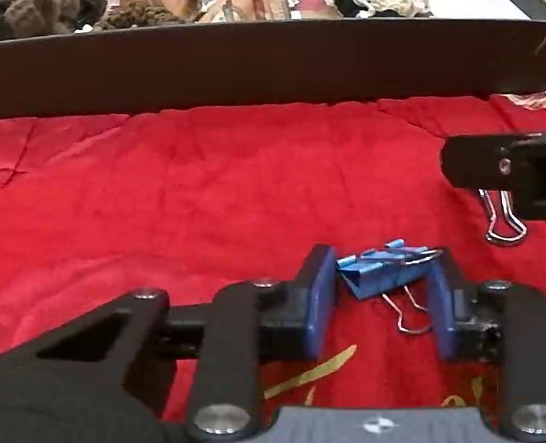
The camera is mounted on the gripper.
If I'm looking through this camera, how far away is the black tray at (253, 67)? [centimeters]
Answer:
Approx. 23.4 cm
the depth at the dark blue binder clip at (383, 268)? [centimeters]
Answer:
Approx. 15.8 cm
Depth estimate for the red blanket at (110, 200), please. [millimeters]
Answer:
Approx. 201 mm
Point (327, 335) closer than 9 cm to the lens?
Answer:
No
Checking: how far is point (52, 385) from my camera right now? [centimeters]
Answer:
Approx. 7.2 cm
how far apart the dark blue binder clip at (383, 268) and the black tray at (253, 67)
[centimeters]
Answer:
Approx. 12.0 cm
